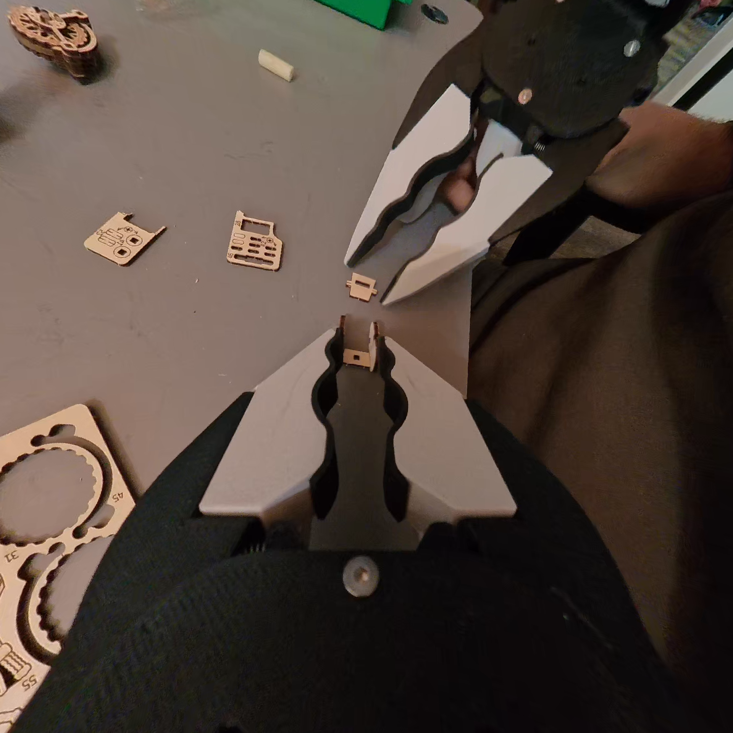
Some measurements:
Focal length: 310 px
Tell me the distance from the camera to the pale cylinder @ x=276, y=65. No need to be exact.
24 cm
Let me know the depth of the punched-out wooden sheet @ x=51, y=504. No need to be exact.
12 cm
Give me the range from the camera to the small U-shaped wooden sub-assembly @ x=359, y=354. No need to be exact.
17 cm
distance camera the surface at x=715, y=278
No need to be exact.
15 cm
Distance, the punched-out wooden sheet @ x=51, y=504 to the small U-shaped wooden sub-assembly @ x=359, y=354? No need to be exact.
14 cm
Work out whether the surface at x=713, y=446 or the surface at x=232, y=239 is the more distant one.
the surface at x=232, y=239
